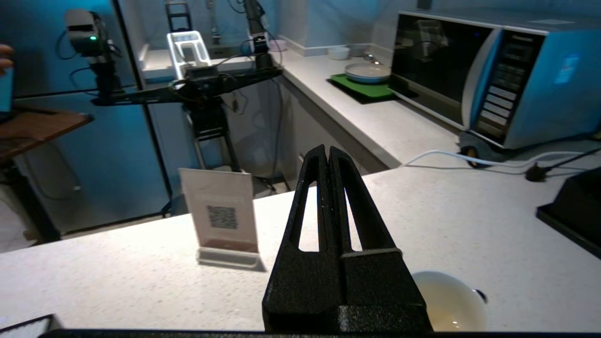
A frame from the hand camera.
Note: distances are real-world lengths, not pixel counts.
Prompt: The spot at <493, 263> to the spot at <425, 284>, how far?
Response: ~20.9 cm

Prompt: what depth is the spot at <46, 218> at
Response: ~126.0 cm

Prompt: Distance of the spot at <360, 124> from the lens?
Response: ~91.4 cm

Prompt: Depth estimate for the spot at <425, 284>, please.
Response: ~34.4 cm

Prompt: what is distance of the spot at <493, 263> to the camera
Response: ~47.7 cm

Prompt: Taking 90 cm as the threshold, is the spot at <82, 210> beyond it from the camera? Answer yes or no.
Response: yes

